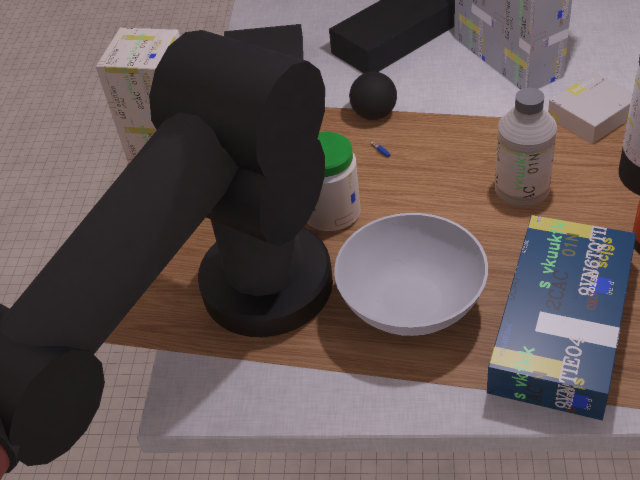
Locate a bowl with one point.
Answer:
(411, 273)

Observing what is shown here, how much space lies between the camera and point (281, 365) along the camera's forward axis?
915 millimetres

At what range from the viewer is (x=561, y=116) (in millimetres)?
1115

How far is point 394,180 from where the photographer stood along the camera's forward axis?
108.7 cm

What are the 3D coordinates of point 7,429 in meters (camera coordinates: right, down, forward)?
(-0.256, 0.155, 0.739)

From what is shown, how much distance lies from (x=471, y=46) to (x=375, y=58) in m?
0.14

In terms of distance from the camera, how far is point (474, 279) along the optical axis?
928mm

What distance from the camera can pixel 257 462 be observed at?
5.513 ft

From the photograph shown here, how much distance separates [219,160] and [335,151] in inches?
8.79

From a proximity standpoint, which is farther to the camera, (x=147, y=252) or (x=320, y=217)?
(x=320, y=217)

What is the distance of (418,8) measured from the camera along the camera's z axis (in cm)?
126.3

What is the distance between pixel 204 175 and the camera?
783mm

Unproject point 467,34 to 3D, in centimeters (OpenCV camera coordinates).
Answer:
(20.3, -28.3, 124.2)

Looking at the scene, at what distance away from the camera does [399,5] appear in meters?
1.27

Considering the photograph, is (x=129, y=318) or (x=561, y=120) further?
(x=561, y=120)

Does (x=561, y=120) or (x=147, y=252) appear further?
(x=561, y=120)

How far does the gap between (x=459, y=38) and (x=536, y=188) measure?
0.34 m

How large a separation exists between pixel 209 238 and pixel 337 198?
0.537ft
